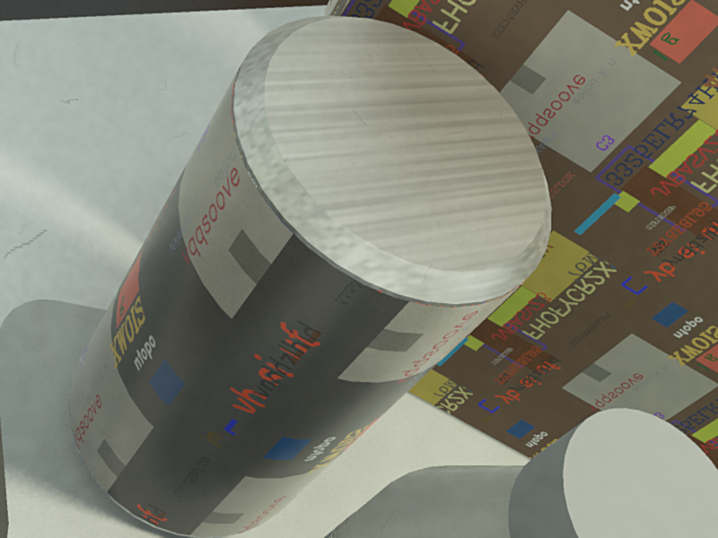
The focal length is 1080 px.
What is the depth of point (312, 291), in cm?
18.3
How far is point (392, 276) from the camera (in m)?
0.179
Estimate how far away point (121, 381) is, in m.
0.235
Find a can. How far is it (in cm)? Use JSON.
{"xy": [305, 272], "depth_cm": 18.1}
